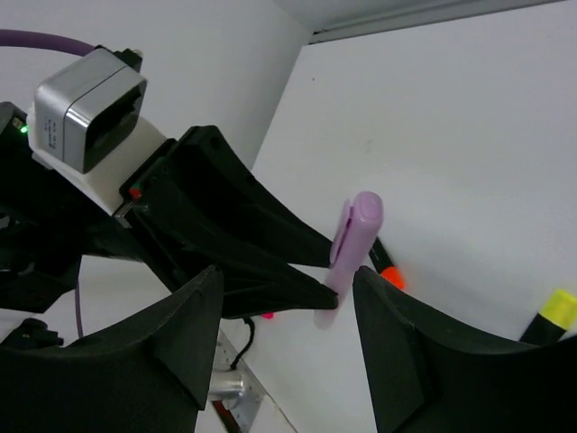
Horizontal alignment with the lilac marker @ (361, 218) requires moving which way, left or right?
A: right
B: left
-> A
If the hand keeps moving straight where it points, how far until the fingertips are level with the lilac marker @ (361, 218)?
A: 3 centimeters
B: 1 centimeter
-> A
